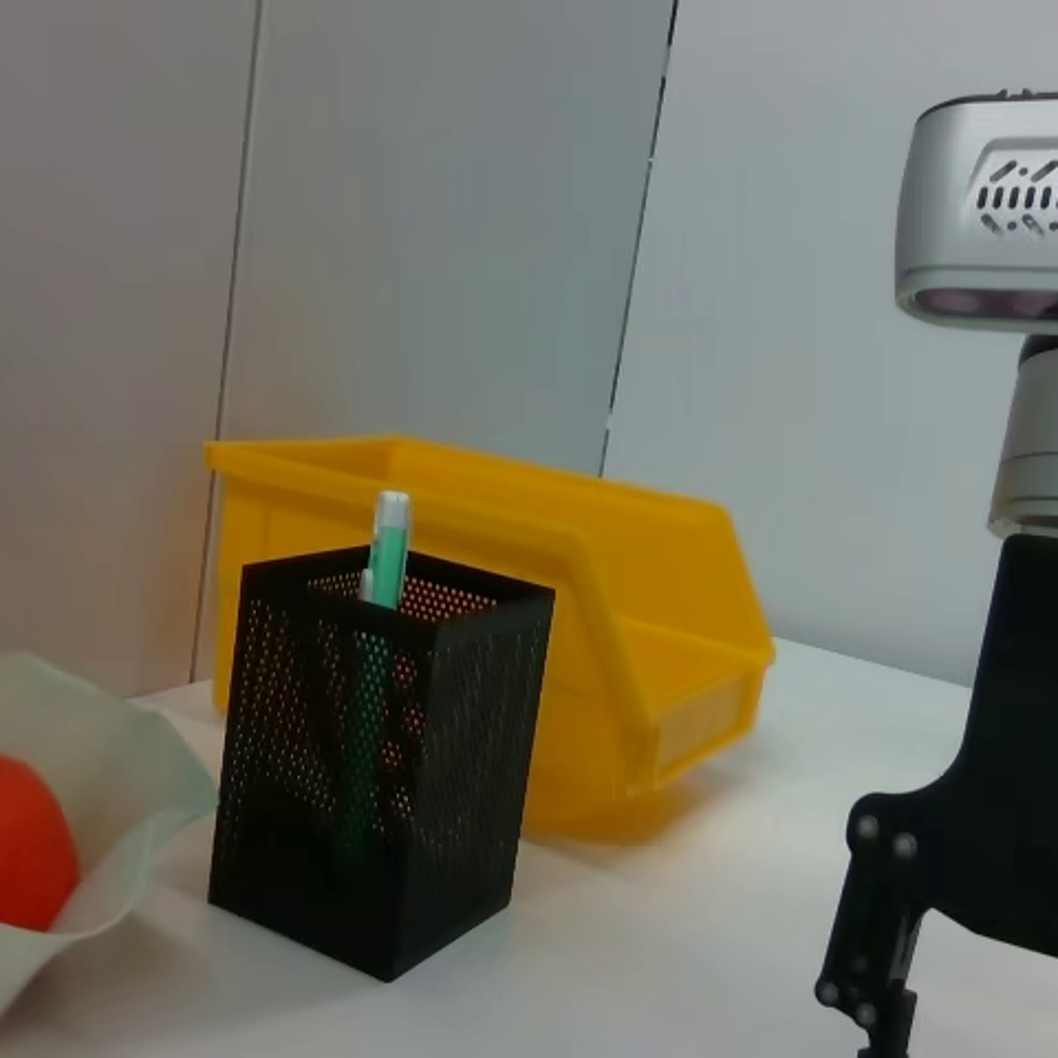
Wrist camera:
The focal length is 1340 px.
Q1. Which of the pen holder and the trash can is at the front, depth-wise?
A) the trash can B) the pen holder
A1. B)

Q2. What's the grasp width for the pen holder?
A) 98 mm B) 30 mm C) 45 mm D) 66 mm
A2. A)

